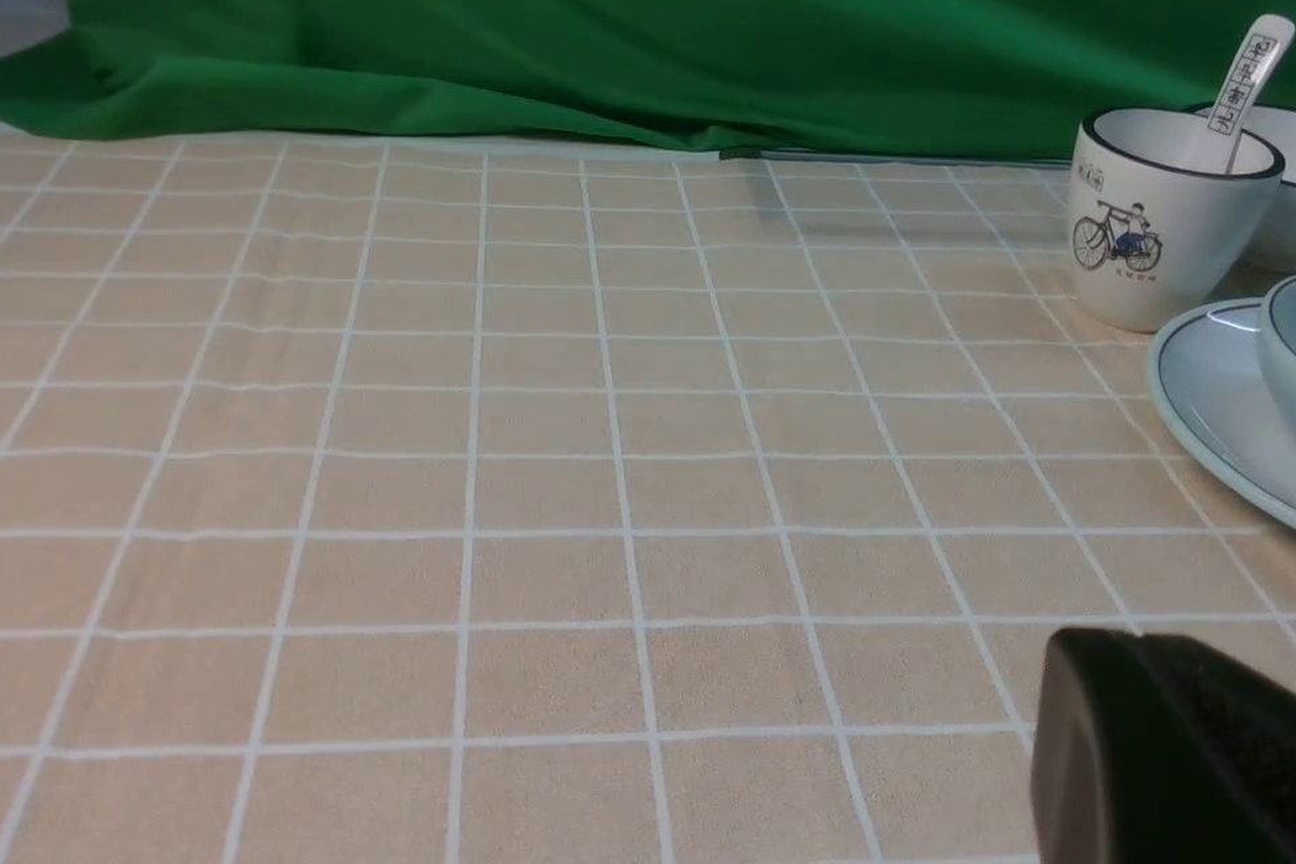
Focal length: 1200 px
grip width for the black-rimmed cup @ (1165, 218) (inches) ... 3
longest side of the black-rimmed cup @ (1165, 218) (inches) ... 4
